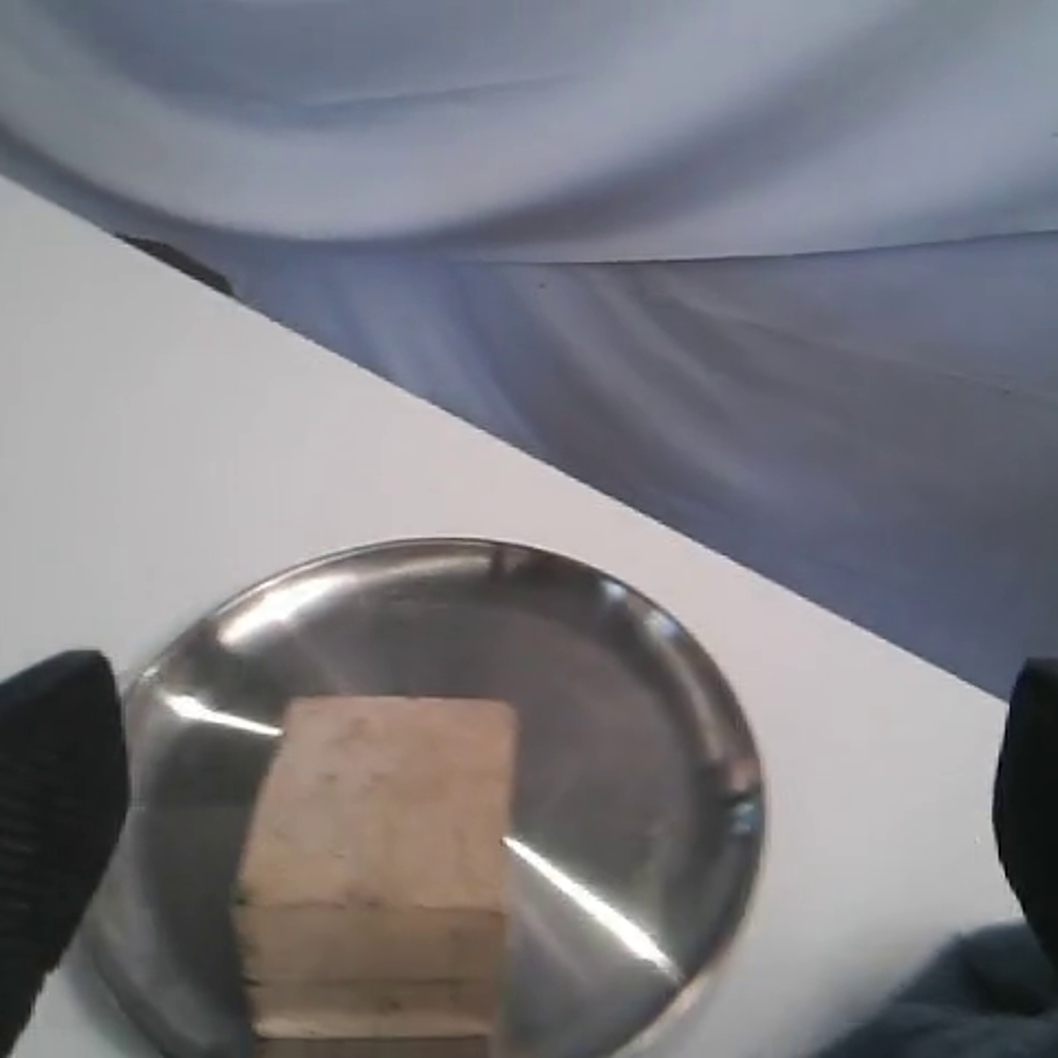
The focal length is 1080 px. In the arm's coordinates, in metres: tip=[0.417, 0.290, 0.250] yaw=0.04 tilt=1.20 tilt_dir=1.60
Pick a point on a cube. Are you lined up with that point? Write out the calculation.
Cube: pixel (382, 860)
Going straight down, the gripper lands: below the picture
Error right in the picture ≈ -0.041 m
Error up in the picture ≈ 0.101 m
Picture right, in the arm's axes = (cos(yaw), sin(yaw)) = (cos(0.04), sin(0.04)) = (0.999, 0.040)
Picture up, in the arm's axes = (-sin(yaw), cos(yaw)) = (-0.040, 0.999)
Move = error right * picture right + error up * picture up = -0.041 * (0.999, 0.040) + 0.101 * (-0.040, 0.999) = (-0.045, 0.099) m
Target = tip + move = (0.417, 0.290) + (-0.045, 0.099) = (0.372, 0.389) m
Length of the move = sqrt((-0.045)^2 + 0.099^2) = 0.109 m
Lined up (within 0.02 m)? 0.109 >= 0.02, so no
